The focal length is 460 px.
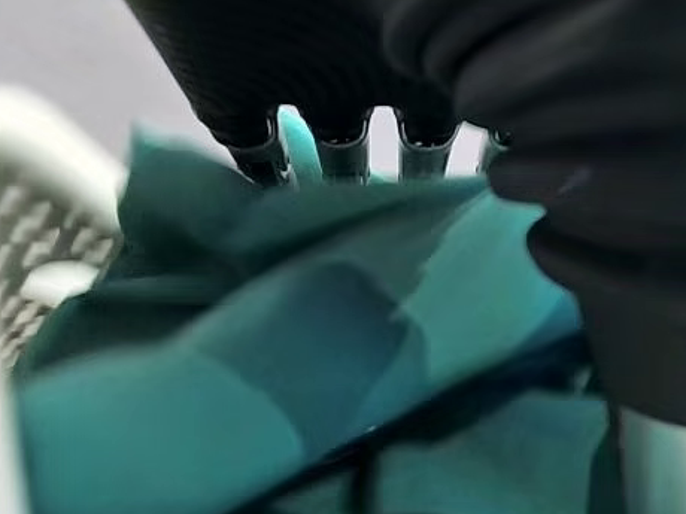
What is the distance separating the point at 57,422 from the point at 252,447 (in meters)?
0.056

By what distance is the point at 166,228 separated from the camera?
14.8 cm

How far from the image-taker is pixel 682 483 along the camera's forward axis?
0.075 metres

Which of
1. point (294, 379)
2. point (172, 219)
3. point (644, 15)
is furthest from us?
point (172, 219)

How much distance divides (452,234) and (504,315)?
23 millimetres

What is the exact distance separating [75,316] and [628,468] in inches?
6.19

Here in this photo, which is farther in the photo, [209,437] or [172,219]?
[172,219]

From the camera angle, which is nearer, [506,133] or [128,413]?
[506,133]

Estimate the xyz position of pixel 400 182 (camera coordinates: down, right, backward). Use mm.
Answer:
(-20, 16, -126)

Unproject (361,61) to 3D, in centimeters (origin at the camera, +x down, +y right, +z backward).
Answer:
(-3.4, 0.4, -8.7)

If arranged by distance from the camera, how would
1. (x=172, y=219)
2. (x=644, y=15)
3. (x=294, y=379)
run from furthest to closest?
1. (x=172, y=219)
2. (x=294, y=379)
3. (x=644, y=15)

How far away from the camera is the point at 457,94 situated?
0.234 feet

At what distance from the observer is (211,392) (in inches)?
4.06

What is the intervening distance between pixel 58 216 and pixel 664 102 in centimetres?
18.5

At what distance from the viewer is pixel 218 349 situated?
106 mm

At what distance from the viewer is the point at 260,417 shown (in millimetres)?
99

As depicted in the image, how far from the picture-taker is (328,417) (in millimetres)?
100

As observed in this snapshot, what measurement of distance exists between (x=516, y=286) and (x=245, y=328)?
2.53 inches

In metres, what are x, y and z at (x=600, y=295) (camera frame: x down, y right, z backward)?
(0.006, 0.038, -0.065)

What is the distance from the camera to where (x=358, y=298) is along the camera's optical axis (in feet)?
0.354

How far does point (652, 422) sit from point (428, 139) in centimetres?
8.2

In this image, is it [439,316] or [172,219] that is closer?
[439,316]

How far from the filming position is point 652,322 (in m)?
0.061
